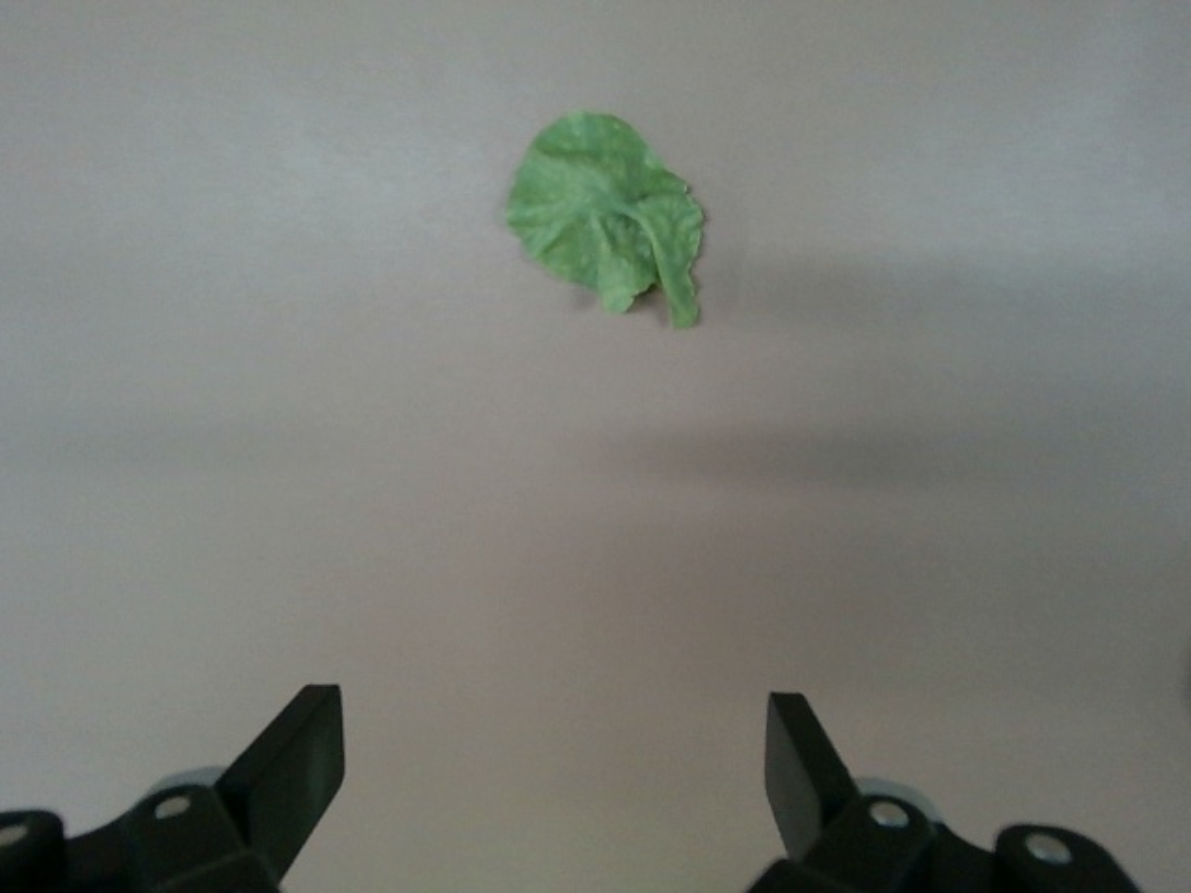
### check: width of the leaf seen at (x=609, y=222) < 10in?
Yep

